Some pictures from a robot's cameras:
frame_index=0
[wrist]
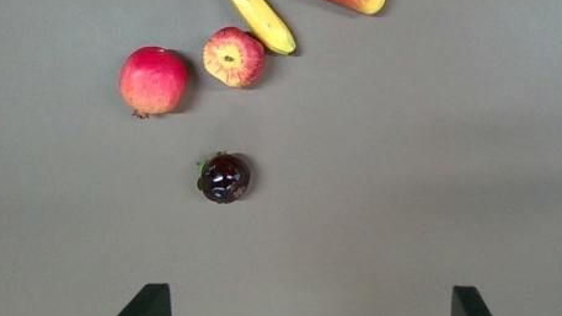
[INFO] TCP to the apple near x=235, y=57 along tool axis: 386 millimetres.
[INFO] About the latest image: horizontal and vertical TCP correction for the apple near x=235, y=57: 109 millimetres to the left; 112 millimetres up.
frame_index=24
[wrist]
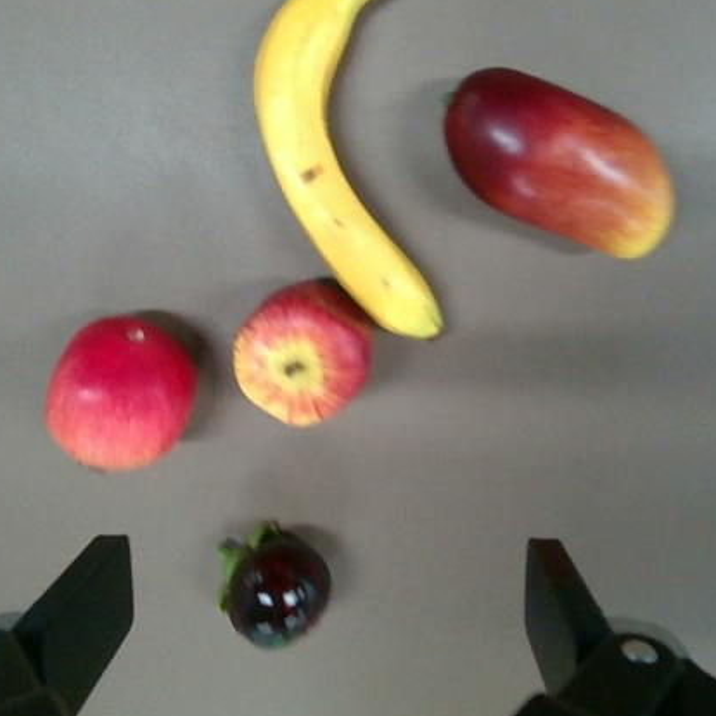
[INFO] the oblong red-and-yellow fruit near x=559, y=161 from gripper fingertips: 211 millimetres.
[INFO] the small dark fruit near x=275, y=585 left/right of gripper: Left.
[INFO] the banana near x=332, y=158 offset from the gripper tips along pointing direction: 178 millimetres.
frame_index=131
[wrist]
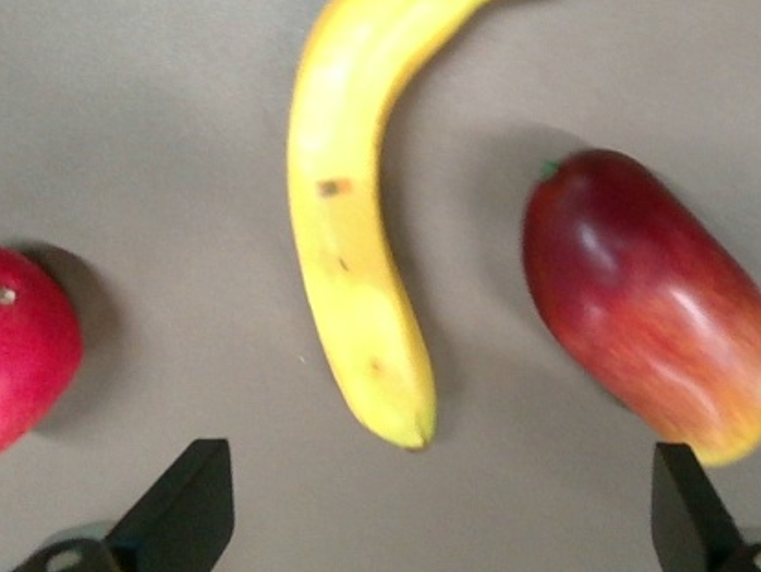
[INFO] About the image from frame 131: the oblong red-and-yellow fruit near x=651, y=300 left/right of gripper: Right.
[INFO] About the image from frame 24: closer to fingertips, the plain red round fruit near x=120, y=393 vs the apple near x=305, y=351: The apple.
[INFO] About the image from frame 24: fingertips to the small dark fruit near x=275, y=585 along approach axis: 199 millimetres.
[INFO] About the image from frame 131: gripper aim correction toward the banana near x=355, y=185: 35 millimetres to the left; 63 millimetres up.
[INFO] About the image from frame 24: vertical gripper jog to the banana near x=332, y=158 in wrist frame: 127 millimetres up.
